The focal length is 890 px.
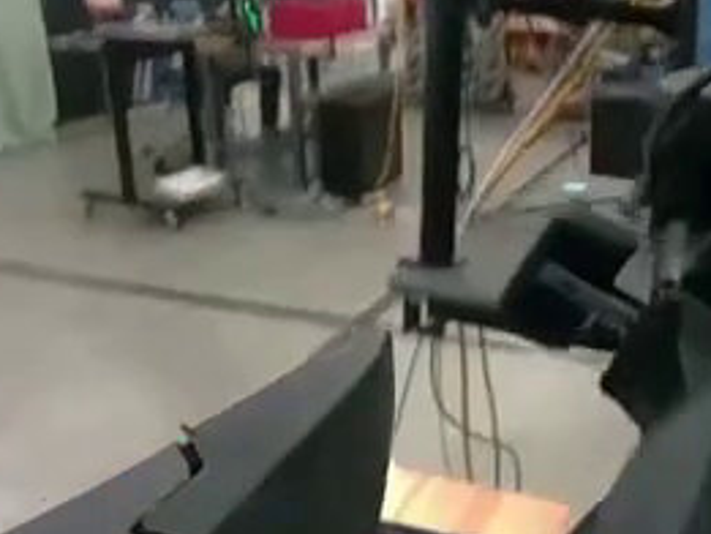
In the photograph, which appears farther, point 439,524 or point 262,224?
point 262,224

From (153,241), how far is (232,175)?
0.631 m

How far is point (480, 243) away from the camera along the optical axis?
1.240 m

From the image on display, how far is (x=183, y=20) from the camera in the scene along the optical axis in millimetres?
4864

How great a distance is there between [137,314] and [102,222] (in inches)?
48.88

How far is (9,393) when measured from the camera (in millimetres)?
3170

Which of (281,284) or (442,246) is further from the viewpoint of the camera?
(281,284)

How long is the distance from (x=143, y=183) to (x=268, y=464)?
4.891 meters

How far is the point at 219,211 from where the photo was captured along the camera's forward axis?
486.5cm

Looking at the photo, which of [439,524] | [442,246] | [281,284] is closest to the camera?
[439,524]

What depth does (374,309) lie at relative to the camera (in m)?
3.574

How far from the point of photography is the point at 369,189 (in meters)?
4.648

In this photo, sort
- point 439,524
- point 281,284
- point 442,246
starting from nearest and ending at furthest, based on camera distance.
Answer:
point 439,524
point 442,246
point 281,284

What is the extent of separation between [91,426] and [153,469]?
297.8 cm

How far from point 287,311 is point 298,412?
3527 mm

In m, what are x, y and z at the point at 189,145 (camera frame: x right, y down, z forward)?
(-0.890, -0.679, 5.133)

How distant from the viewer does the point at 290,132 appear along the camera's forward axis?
4.952 metres

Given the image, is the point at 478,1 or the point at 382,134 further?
the point at 382,134

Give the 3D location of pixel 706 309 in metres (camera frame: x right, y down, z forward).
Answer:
(0.139, 0.017, 0.335)

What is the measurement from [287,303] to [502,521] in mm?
2834

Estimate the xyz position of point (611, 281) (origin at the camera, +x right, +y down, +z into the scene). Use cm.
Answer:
(10.8, 0.7, 36.3)

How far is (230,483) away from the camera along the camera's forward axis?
7.0 centimetres

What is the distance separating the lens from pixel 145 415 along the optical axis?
9.690 ft
